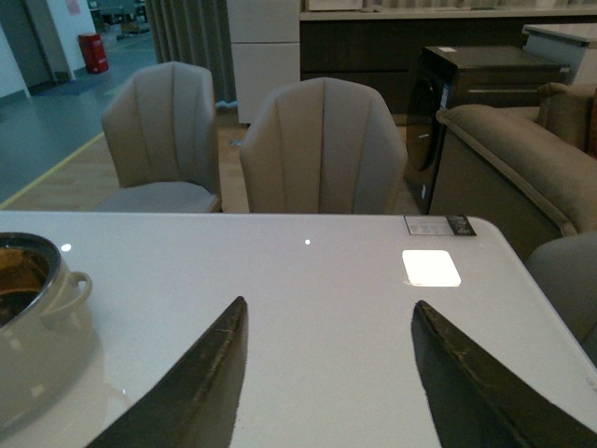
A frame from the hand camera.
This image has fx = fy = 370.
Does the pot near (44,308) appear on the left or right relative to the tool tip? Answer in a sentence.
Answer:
Relative to the gripper, the pot near (44,308) is on the left.
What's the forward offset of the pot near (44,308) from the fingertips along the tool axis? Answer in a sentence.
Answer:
The pot near (44,308) lies ahead of the gripper tips, along the gripper axis, by 8.9 inches.
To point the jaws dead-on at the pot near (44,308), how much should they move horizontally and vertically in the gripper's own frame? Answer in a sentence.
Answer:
To line the gripper up with the pot near (44,308) in its own frame, it should move 11.3 inches left and 8.1 inches down.
